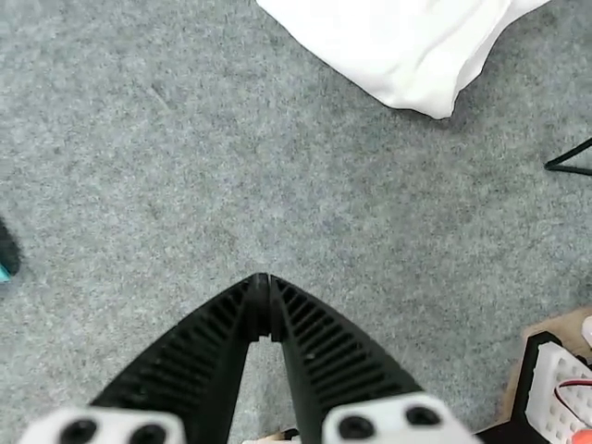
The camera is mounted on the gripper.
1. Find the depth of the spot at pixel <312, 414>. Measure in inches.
3.2
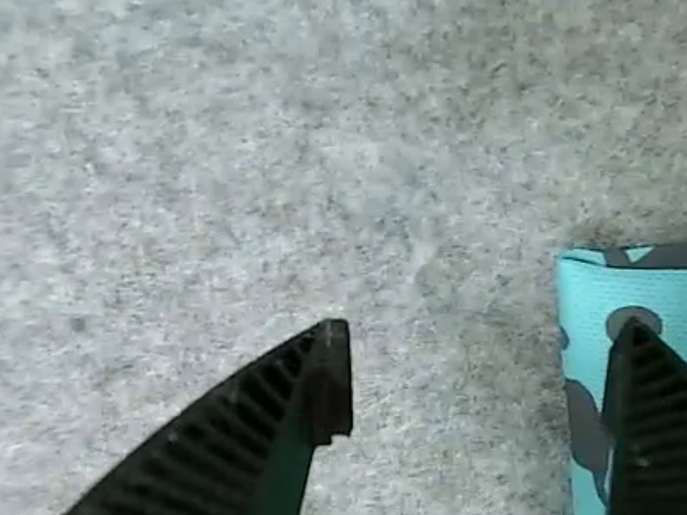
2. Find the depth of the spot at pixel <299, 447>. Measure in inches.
4.4
